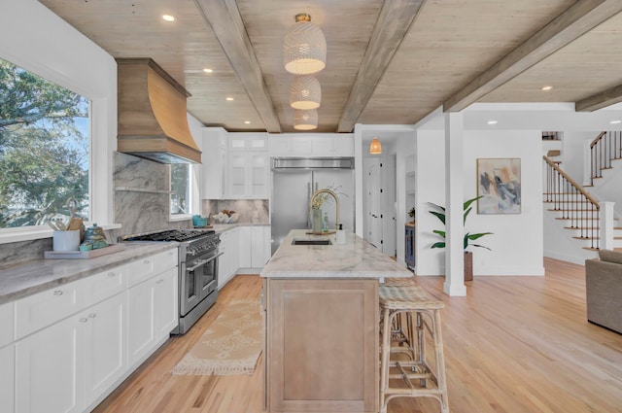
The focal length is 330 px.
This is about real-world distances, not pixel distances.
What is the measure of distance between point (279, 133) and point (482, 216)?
396 centimetres

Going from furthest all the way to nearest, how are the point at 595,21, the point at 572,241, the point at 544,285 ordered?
the point at 572,241 → the point at 544,285 → the point at 595,21

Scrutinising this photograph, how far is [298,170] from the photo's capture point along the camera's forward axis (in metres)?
6.01

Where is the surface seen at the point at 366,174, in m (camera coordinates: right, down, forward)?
(1.43, -0.82, 8.46)

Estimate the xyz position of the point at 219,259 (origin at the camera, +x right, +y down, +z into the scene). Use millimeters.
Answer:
(-1279, 745, 4602)

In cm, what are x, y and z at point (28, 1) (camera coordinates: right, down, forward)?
(-188, -137, 221)

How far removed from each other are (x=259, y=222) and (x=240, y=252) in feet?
2.52

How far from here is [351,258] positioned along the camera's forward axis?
2.09m

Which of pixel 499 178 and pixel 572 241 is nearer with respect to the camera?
pixel 499 178

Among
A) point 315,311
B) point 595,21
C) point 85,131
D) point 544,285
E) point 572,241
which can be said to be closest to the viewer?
point 315,311

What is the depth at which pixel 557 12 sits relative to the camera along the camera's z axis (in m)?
2.39

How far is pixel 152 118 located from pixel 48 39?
37.0 inches

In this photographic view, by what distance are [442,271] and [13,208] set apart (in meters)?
5.75

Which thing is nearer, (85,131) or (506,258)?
(85,131)

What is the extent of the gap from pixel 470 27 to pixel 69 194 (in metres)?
3.48

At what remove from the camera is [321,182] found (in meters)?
5.97

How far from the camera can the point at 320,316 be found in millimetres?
1864

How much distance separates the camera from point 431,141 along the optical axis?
5844 millimetres

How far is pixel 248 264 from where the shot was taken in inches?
229

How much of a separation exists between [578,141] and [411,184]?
5.28 meters

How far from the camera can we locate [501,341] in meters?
3.04

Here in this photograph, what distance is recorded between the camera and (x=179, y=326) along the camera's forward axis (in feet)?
10.4

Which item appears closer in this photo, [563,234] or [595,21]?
[595,21]
